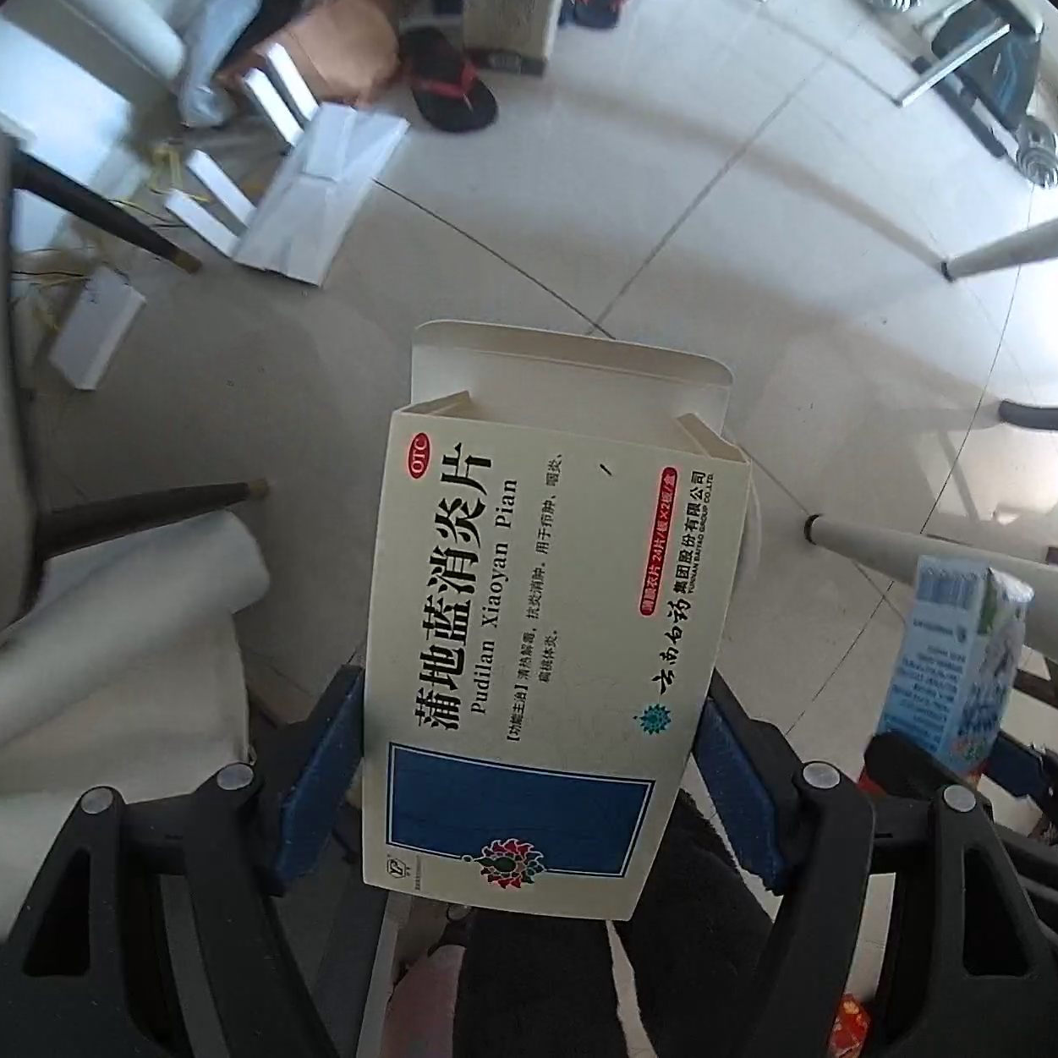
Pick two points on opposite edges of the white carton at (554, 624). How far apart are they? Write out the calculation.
Real span ≈ 6.6 cm
Edges: (372, 600), (717, 646)
Span in pixels = sqrt((717 - 372)^2 + (646 - 600)^2) = 348 px
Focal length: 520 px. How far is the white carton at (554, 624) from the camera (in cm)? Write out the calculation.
Depth = focal length * real span / span in pixels = 520 * 6.6 / 348 = 9.9 cm
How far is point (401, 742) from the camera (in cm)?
9.6
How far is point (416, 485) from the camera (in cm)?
9.3
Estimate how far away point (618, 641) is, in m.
0.093
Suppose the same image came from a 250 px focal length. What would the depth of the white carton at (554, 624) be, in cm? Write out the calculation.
Depth = focal length * real span / span in pixels = 250 * 6.6 / 348 = 4.7 cm
